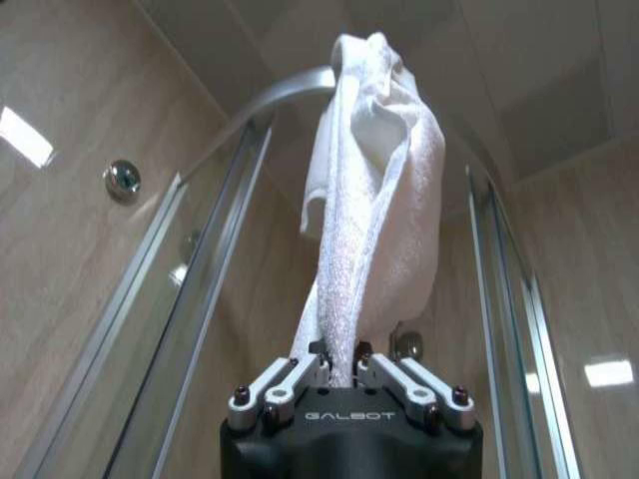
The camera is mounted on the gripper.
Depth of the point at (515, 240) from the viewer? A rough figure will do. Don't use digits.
Ninety-two centimetres.

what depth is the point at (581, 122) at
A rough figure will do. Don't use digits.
One hundred nine centimetres.

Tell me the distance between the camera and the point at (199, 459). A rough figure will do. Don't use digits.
Ninety-four centimetres.

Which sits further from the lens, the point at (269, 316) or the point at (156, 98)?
The point at (269, 316).

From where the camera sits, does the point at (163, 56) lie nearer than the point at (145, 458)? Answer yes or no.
No.

